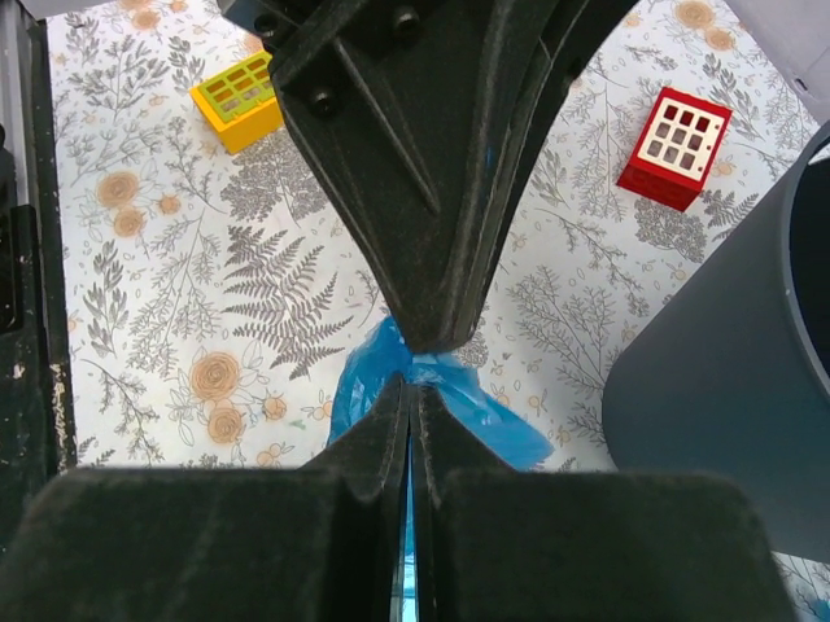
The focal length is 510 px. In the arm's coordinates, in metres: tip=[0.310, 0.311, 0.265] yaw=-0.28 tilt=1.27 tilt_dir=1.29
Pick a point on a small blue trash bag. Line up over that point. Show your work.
Small blue trash bag: pixel (384, 357)
Spot straight below the gripper: (410, 382)
Offset right in the picture ≈ -0.008 m
Offset up in the picture ≈ 0.008 m
Picture right, in the arm's axes = (cos(yaw), sin(yaw)) = (cos(-0.28), sin(-0.28)) = (0.961, -0.276)
Picture up, in the arm's axes = (-sin(yaw), cos(yaw)) = (0.276, 0.961)
Move = offset right × picture right + offset up × picture up = -0.008 × (0.961, -0.276) + 0.008 × (0.276, 0.961) = (-0.005, 0.010) m
New position = tip + move = (0.310, 0.311) + (-0.005, 0.010) = (0.305, 0.321) m
Distance to move = √((-0.005)² + 0.010²) = 0.011 m
Already lined up (within 0.02 m)? 0.011 < 0.02, so yes
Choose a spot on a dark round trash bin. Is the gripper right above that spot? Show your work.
Dark round trash bin: pixel (719, 389)
Spot straight below the gripper: (410, 382)
Offset right in the picture ≈ 0.125 m
Offset up in the picture ≈ 0.013 m
Picture right, in the arm's axes = (cos(yaw), sin(yaw)) = (cos(-0.28), sin(-0.28)) = (0.961, -0.276)
Picture up, in the arm's axes = (-sin(yaw), cos(yaw)) = (0.276, 0.961)
Move = offset right × picture right + offset up × picture up = 0.125 × (0.961, -0.276) + 0.013 × (0.276, 0.961) = (0.124, -0.022) m
New position = tip + move = (0.310, 0.311) + (0.124, -0.022) = (0.434, 0.289) m
Distance to move = √(0.124² + (-0.022)²) = 0.126 m
Lined up (within 0.02 m)? 0.126 ≥ 0.02, so no
